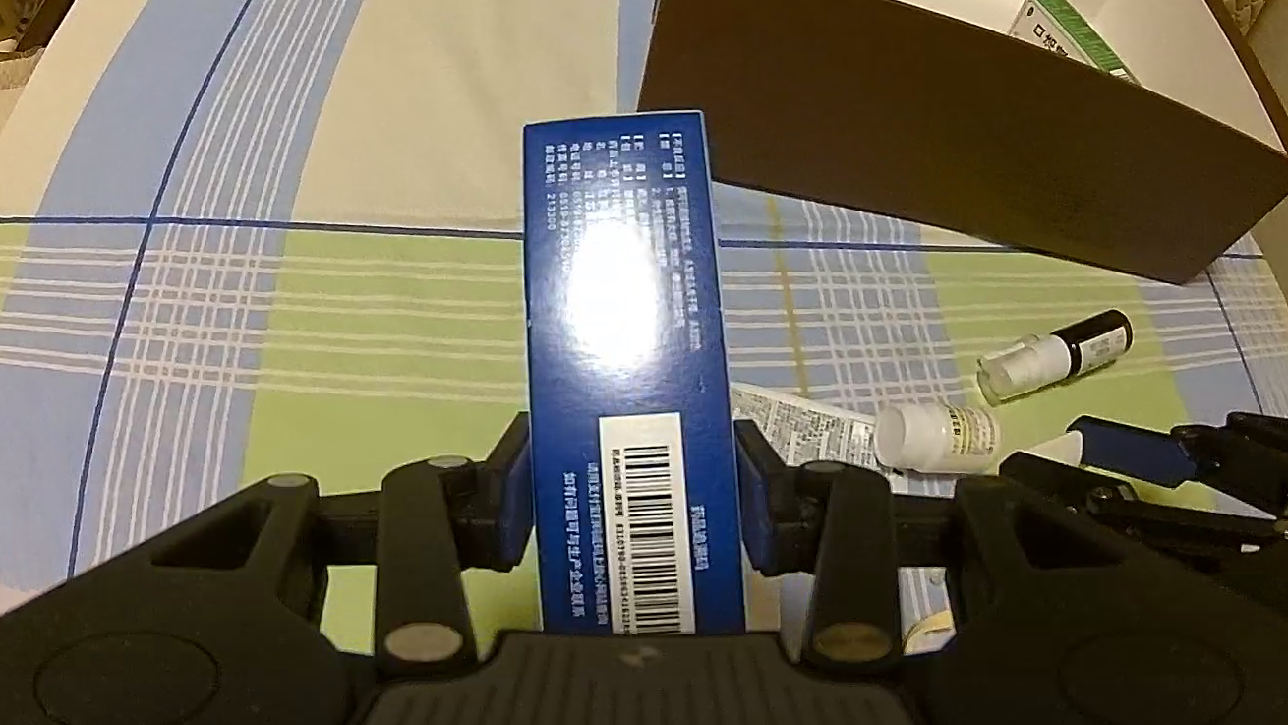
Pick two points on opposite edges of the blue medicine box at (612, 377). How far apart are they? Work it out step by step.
Actual span ≈ 3.7 cm
Opposite edges: (529, 383), (726, 371)
Apparent span = √((726 − 529)² + (383 − 371)²) = 197 px
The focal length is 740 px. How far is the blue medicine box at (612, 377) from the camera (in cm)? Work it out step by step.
Distance from the camera = focal length × actual span / apparent span = 740 × 3.7 / 197 = 13.9 cm
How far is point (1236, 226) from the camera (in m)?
0.30
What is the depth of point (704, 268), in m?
0.14
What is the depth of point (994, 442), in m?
0.26
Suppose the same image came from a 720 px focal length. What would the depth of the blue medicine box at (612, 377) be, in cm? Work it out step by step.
Distance from the camera = focal length × actual span / apparent span = 720 × 3.7 / 197 = 13.5 cm
